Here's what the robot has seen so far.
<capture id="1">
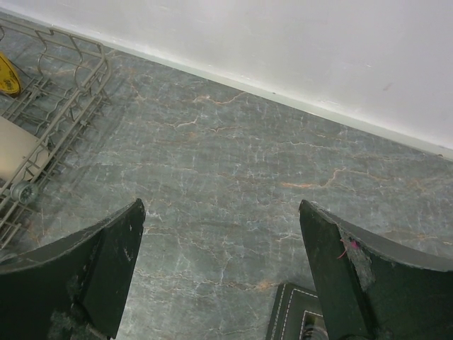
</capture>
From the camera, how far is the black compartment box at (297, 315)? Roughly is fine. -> 322 millimeters
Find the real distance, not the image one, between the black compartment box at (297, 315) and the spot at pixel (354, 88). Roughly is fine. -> 393 millimeters
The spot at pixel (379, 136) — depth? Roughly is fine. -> 524 millimeters
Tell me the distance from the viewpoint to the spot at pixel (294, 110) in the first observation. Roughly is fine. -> 546 millimeters
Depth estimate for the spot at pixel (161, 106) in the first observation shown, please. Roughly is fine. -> 542 millimeters
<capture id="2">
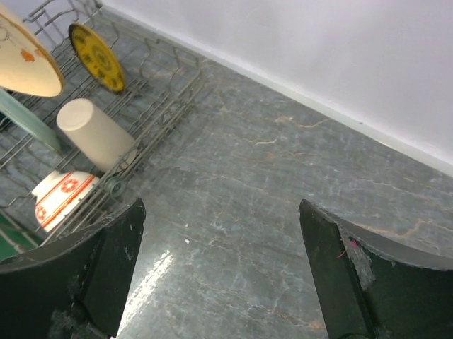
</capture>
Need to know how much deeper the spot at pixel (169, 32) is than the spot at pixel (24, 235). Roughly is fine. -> 226 millimeters
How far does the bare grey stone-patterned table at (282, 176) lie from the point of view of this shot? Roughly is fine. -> 496 millimeters
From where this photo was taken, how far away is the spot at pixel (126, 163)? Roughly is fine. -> 500 millimeters
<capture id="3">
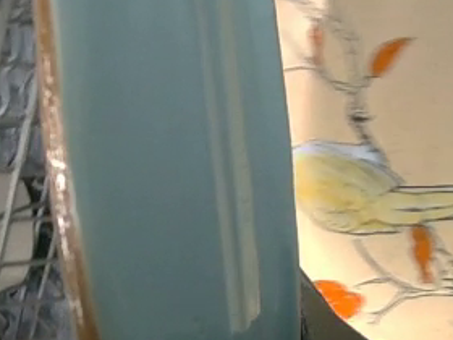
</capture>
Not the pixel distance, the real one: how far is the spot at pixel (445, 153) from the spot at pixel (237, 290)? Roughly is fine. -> 175 millimeters
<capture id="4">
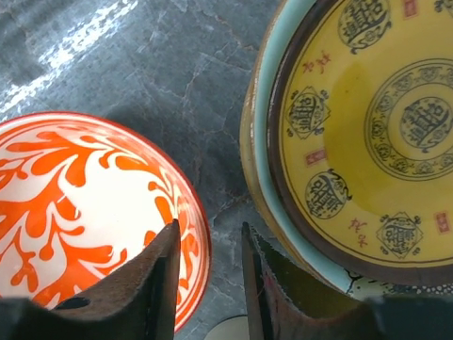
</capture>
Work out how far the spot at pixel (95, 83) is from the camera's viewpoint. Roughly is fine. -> 189 millimeters
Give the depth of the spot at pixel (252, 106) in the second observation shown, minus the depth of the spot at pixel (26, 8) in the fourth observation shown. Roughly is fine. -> 388 millimeters
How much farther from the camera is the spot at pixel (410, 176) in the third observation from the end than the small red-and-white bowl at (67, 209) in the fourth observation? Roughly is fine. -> 284 millimeters
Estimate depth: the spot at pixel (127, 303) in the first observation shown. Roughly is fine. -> 394 millimeters
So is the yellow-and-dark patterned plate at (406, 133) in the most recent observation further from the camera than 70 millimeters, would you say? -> yep
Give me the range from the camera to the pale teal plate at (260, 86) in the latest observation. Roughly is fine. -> 152 millimeters
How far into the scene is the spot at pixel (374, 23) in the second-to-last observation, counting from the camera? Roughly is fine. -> 250 millimeters
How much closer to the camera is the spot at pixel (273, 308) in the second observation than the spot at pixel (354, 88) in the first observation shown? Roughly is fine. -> 88 millimeters
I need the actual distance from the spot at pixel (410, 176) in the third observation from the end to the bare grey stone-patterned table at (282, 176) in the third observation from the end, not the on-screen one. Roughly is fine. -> 219 millimeters
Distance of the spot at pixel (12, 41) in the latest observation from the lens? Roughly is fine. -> 184 millimeters
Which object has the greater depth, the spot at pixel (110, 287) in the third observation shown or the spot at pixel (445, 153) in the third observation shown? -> the spot at pixel (445, 153) in the third observation shown
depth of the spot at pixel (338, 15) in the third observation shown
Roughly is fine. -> 261 millimeters
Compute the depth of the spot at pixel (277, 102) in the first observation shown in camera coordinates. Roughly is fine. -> 553 millimeters
